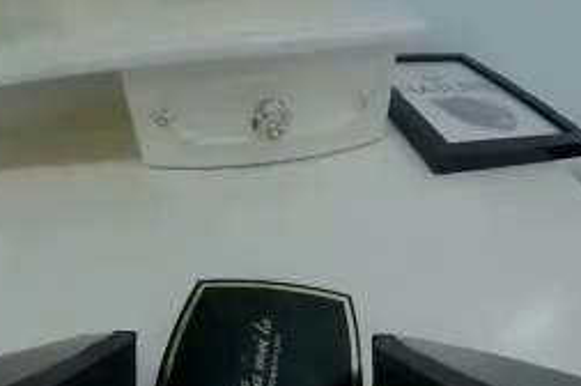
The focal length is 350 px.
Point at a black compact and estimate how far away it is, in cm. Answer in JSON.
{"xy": [260, 377], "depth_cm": 9.7}
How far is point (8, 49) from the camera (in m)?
0.207
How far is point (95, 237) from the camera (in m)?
0.184
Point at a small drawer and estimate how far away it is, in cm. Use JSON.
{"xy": [237, 120], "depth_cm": 20.9}
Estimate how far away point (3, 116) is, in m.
0.299
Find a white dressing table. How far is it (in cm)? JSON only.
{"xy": [536, 267], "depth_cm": 14.5}
